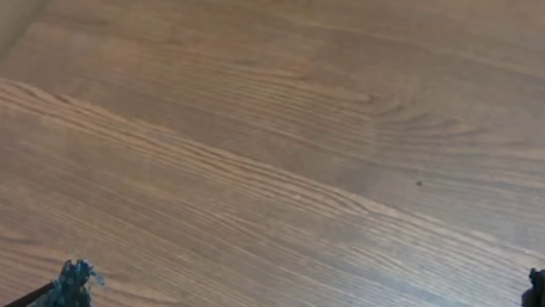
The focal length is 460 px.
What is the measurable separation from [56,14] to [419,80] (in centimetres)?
49.9

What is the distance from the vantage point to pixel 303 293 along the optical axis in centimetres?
44.0

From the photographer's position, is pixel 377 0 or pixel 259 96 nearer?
pixel 259 96

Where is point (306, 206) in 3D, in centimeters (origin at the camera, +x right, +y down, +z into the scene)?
(3.6, 5.5, 47.7)

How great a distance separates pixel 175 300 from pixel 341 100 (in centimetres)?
27.9

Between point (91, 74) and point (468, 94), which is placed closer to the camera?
point (468, 94)

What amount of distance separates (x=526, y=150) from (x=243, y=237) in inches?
12.48

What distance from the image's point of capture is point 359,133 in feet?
1.662

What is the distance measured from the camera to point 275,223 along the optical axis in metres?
0.475

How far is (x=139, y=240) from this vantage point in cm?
48.7

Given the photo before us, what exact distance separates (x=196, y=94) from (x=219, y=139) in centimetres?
7.1

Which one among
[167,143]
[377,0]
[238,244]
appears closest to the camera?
[238,244]

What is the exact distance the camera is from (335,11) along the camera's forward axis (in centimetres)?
59.0

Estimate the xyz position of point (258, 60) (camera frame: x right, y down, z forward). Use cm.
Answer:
(-1.6, -11.6, 57.0)

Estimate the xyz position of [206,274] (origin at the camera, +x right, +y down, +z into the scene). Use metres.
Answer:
(-0.064, 0.119, 0.462)

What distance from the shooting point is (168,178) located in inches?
20.22

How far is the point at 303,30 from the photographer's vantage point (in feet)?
1.910

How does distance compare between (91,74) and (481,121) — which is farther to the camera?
(91,74)

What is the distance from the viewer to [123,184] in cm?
51.9

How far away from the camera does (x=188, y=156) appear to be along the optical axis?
52.3cm

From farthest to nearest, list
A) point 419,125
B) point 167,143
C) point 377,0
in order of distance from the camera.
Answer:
1. point 377,0
2. point 167,143
3. point 419,125

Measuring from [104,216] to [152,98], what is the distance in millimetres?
150

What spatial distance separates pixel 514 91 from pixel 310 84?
0.240m
